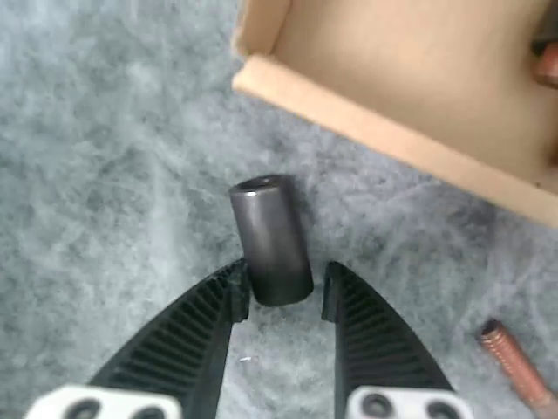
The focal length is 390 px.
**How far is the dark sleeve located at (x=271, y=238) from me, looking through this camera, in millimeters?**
114 mm.

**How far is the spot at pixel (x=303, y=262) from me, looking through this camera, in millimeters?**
122 mm.

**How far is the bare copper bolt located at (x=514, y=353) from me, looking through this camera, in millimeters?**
130 mm.

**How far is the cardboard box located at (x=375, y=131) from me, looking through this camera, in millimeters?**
82 mm.

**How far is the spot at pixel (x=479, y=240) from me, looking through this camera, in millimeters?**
130 mm.

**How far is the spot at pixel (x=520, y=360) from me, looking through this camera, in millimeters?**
130 mm.

